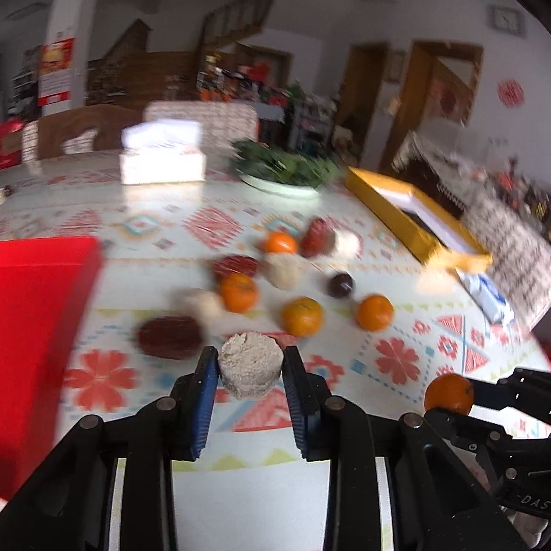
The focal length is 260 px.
object width the orange at pixel column 302, row 314 (centimeters) ... 3
width of the tan crumbly puck at pixel column 250, row 358 in scene (centimeters) ... 3
the orange at pixel column 302, row 314 or the tan crumbly puck at pixel column 250, row 358 farther away ... orange
